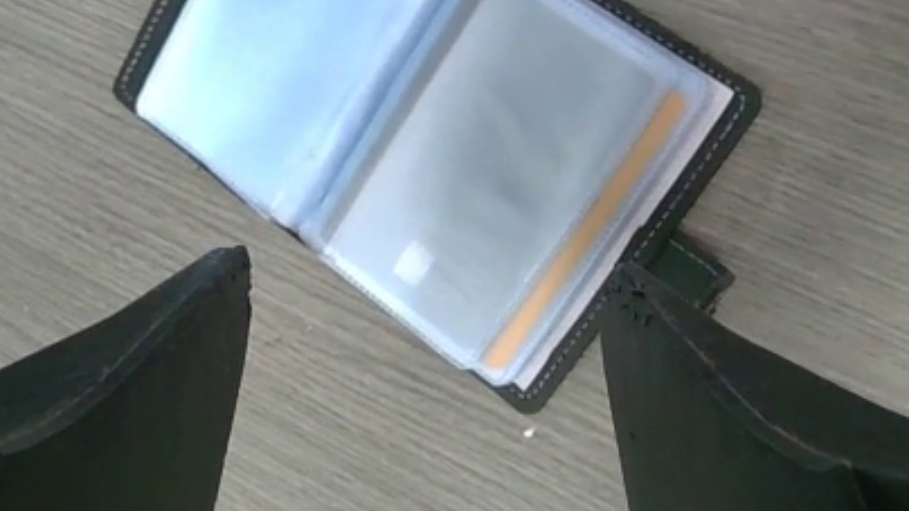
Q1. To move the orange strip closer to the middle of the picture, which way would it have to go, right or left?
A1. left

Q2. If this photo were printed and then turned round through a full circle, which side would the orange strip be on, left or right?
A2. right

